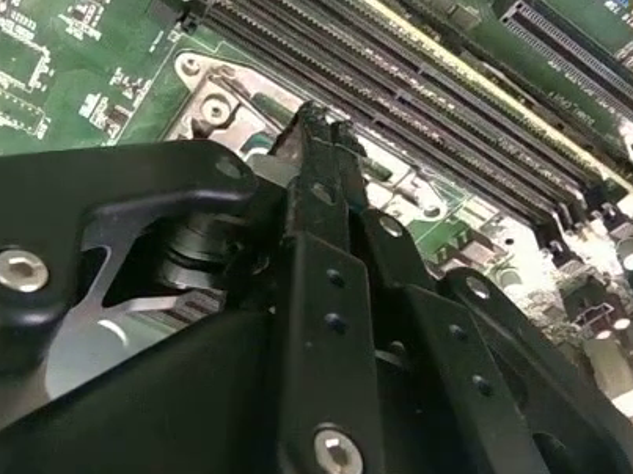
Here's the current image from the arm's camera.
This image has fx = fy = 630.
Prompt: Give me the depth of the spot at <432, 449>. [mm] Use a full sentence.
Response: The estimated depth of the spot at <432, 449> from the camera is 81 millimetres.

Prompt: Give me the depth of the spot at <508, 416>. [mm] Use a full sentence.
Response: The estimated depth of the spot at <508, 416> from the camera is 83 millimetres.

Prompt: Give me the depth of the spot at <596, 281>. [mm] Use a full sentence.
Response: The estimated depth of the spot at <596, 281> from the camera is 235 millimetres.

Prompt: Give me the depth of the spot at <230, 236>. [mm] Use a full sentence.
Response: The estimated depth of the spot at <230, 236> from the camera is 109 millimetres.

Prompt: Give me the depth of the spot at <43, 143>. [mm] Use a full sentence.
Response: The estimated depth of the spot at <43, 143> from the camera is 200 millimetres.

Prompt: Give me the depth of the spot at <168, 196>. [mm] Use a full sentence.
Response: The estimated depth of the spot at <168, 196> from the camera is 95 millimetres.

